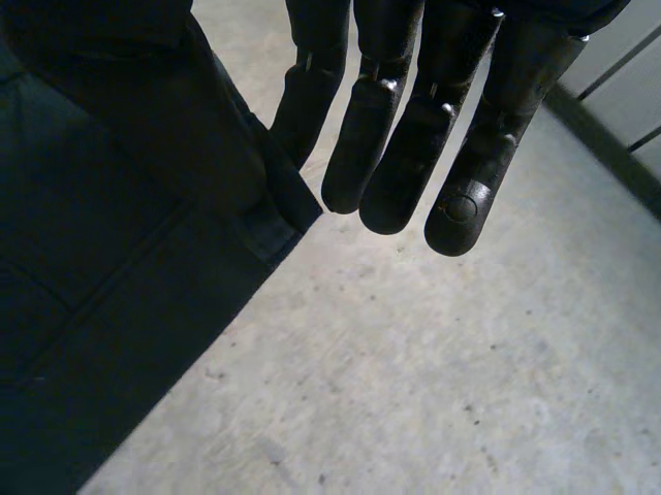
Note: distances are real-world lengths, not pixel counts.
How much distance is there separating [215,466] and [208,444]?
2.5 cm

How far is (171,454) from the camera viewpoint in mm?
449

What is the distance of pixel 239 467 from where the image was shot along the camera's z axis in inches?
18.39

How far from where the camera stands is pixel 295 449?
49.6 cm

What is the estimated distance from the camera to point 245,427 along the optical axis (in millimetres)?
487

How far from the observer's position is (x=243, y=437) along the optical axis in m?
0.481

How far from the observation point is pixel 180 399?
480mm

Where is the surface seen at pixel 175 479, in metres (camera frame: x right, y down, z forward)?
(-0.165, 0.255, 0.438)

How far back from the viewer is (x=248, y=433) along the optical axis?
1.593ft

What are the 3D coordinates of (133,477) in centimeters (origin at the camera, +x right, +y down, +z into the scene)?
(-20.5, 24.9, 42.7)

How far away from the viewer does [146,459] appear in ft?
1.442

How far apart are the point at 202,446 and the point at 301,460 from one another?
0.388ft

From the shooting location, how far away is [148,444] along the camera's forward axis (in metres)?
0.447

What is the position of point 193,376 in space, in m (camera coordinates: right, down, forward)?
(-0.164, 0.163, 0.498)
